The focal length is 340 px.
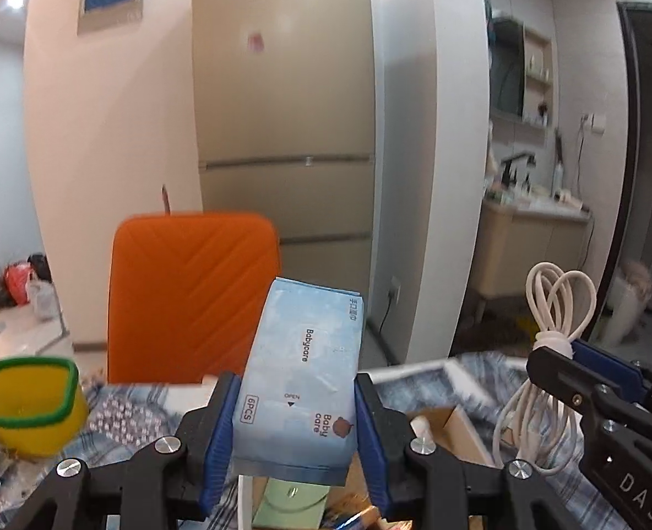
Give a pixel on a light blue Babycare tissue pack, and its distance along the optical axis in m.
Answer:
(304, 378), 0.111 m

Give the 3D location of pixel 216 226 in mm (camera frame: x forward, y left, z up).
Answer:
(567, 190, 69)

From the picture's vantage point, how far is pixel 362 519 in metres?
0.211

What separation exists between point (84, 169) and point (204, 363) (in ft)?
3.873

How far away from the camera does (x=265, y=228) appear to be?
566 mm

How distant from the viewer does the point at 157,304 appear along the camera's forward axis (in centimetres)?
58.4

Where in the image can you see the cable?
(560, 301)

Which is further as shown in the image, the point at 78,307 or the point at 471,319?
the point at 471,319

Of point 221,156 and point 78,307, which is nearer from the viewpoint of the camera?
point 221,156

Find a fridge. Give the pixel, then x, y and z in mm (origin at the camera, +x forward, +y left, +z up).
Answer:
(287,119), at (873, 97, 403)

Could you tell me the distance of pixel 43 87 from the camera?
3.148 ft

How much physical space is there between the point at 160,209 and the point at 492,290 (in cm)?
150.3

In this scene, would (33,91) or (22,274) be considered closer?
(33,91)

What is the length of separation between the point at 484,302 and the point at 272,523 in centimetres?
190.2

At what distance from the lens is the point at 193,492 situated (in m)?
0.059

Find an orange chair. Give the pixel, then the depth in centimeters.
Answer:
(194, 307), 58.6 centimeters

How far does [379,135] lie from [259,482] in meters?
1.470

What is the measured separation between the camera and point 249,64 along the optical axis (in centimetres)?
78.7

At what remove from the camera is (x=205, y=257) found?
0.571 meters

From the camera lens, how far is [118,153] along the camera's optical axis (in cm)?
120.0

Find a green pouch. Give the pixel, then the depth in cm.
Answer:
[293, 502], 24.4 cm

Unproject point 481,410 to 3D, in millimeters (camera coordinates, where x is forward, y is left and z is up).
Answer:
(356, -195, -172)
